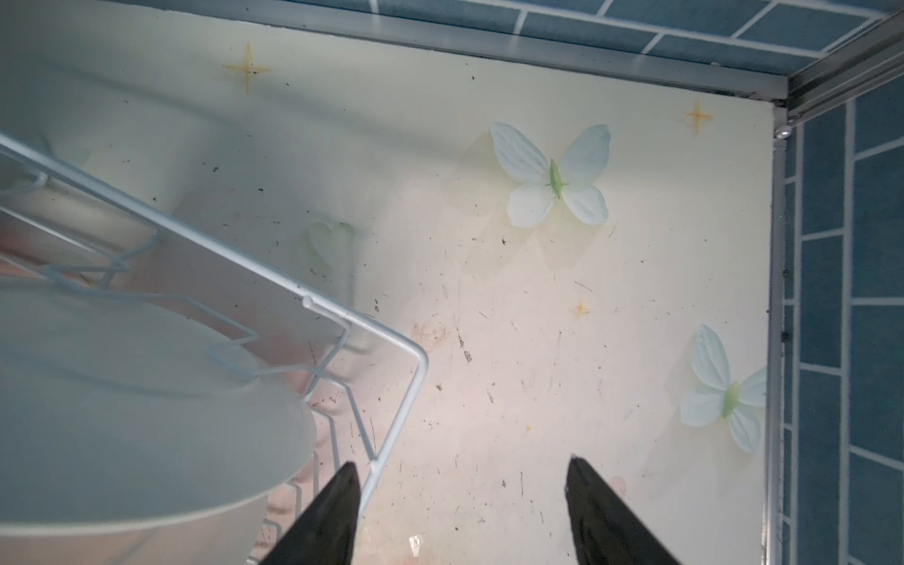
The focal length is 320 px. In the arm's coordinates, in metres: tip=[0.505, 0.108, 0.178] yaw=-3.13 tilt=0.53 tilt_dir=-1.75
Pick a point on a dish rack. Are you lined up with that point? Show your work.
Dish rack: at (105, 273)
Spot straight below the gripper: (434, 375)
Error right in the image: about -0.234 m
Error up in the image: about 0.076 m
Image right, in the arm's axes = (cos(yaw), sin(yaw)) = (cos(-3.13), sin(-3.13)) = (-1.000, -0.012)
Image up, in the arm's axes = (-sin(yaw), cos(yaw)) = (0.012, -1.000)
Move = error right * image right + error up * image up = -0.234 * (-1.000, -0.012) + 0.076 * (0.012, -1.000) = (0.235, -0.073) m
Target = tip + move = (0.505, 0.108) + (0.235, -0.073) = (0.740, 0.035) m
Distance to move = sqrt(0.235^2 + (-0.073)^2) = 0.246 m
Lined up (within 0.02 m)? 0.246 >= 0.02, so no
